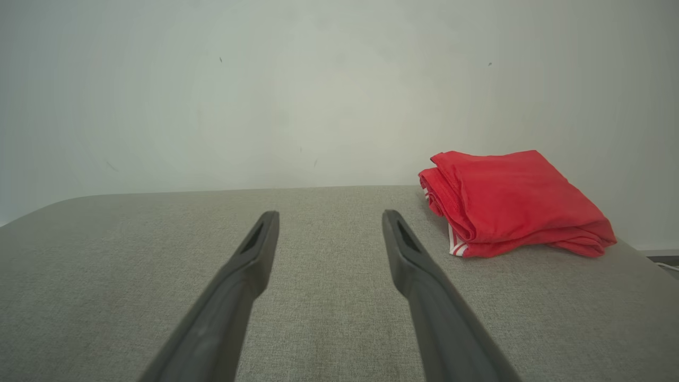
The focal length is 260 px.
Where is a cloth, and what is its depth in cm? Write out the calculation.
Position in the image: (510, 205)
Endpoints: (429, 204), (592, 203)
Span in pixels = sqrt((592 - 429)**2 + (204 - 203)**2) = 163 px
Physical span ~ 18.2 cm
Distance from the camera = focal length * physical span / span in pixels = 260 * 18.2 / 163 = 29.0 cm
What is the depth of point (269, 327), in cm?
21.6
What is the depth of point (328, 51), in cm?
51.8
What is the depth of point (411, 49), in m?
0.503
